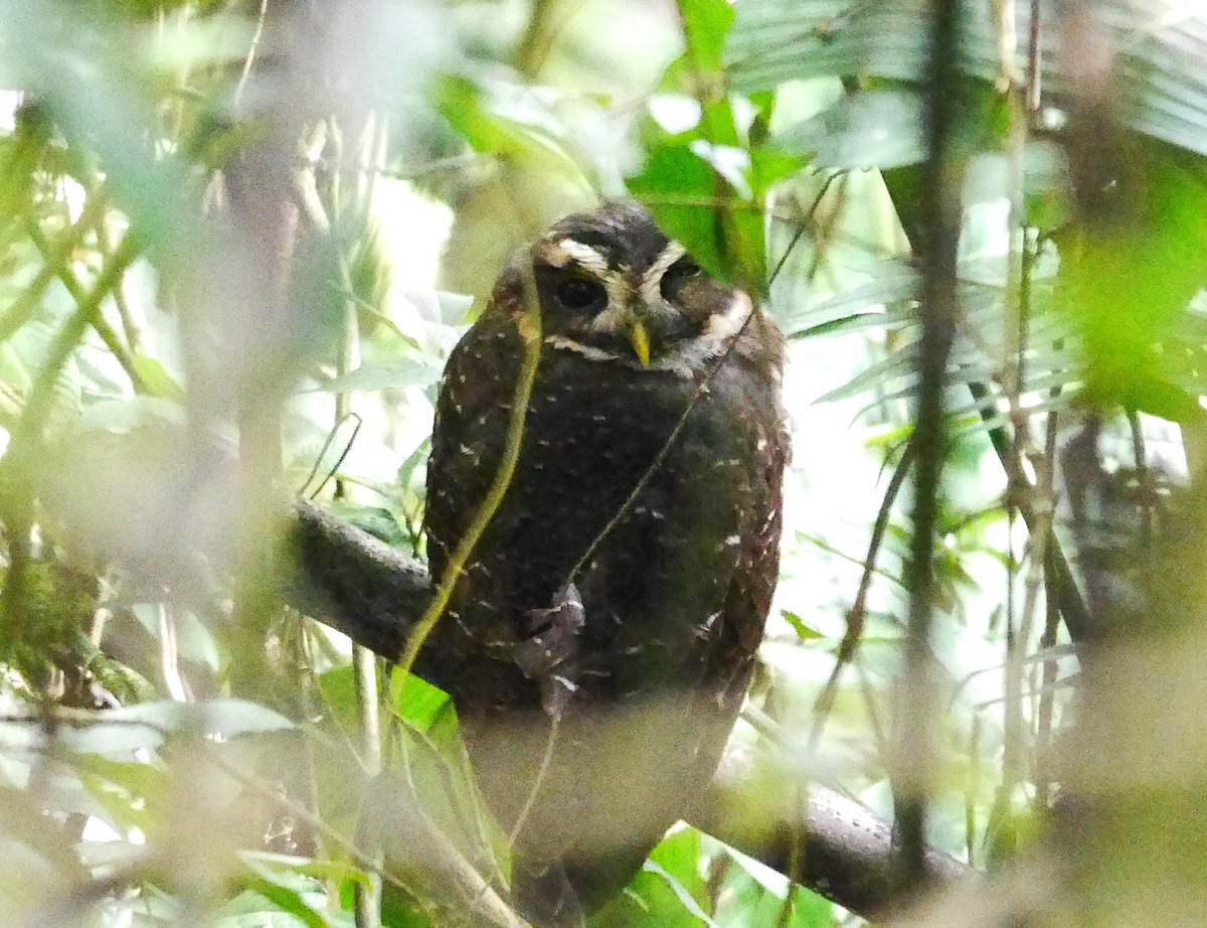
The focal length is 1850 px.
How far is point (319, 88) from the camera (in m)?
0.582
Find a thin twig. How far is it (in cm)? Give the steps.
Location: (500, 475)
Opposite edges: (405, 674), (532, 283)
Span in pixels = √((532 − 405)² + (674 − 283)²) = 411 px
Actual span ≈ 16.1 cm
Distance from the camera = focal length × actual span ÷ span in pixels = 1850 × 16.1 ÷ 411 = 72.5 cm
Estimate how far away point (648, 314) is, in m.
0.987
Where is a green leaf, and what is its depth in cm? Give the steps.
Location: (384, 377)
Opposite edges: (315, 388), (440, 369)
Span in pixels = √((440 − 315)² + (388 − 369)²) = 126 px
Actual span ≈ 6.1 cm
Distance from the camera = focal length × actual span ÷ span in pixels = 1850 × 6.1 ÷ 126 = 89.6 cm
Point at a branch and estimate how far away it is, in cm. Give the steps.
Location: (772, 838)
Opposite edges: (290, 549), (946, 882)
Span in pixels = √((946 − 290)² + (882 − 549)²) = 736 px
Actual span ≈ 36.5 cm
Distance from the camera = focal length × actual span ÷ span in pixels = 1850 × 36.5 ÷ 736 = 91.7 cm
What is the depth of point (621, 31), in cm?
73.6
